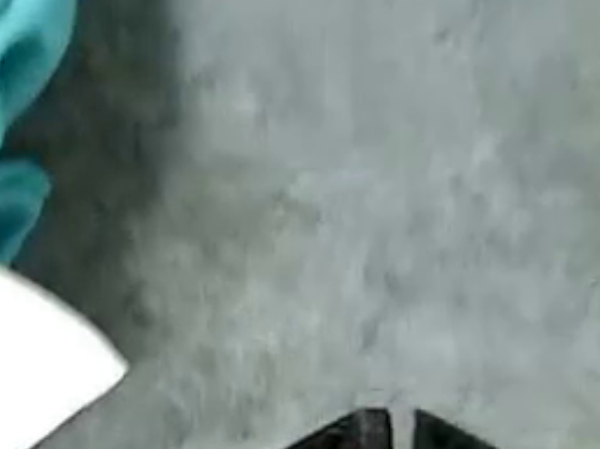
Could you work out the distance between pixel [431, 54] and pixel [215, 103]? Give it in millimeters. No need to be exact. The 3D distance between pixel [431, 54] and pixel [215, 103] comes to 40 millimeters.
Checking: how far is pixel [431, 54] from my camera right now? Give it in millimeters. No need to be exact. Relative to the camera, pixel [431, 54] sits at a depth of 192 millimeters.
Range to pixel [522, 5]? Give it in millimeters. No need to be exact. The range from the camera to pixel [522, 5] is 189 millimeters.
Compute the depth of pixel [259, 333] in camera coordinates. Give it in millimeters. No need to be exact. The depth of pixel [259, 333] is 199 millimeters.
